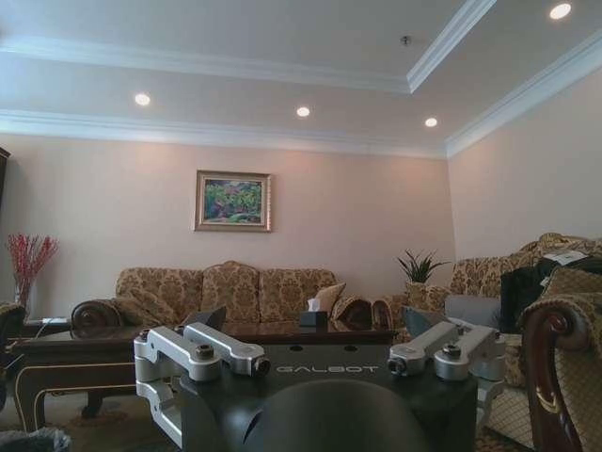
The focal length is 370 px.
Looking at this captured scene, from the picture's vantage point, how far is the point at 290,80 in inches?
122.77

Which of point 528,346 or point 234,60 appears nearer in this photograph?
point 528,346

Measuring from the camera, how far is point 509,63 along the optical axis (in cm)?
292.1

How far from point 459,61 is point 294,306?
97.27 inches

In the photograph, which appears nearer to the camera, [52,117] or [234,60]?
[234,60]

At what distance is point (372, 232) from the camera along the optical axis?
4045 millimetres

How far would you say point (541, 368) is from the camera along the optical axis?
1.39 metres

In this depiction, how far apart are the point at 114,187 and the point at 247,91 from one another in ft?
5.34

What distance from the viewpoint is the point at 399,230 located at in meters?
4.12

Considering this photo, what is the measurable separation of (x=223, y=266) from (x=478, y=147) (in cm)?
294.2

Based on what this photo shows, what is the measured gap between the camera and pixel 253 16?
2543mm

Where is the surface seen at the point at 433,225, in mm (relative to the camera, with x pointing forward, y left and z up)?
(4212, -1567, 42)

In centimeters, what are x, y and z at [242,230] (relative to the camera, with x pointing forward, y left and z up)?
(377.9, 55.8, -1.1)

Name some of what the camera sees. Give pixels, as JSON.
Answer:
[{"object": "wrists", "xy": [162, 389]}]

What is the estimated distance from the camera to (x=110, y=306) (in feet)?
8.65

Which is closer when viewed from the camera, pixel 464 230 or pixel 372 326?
pixel 372 326

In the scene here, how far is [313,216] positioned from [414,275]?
3.942ft

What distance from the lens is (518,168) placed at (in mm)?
3357
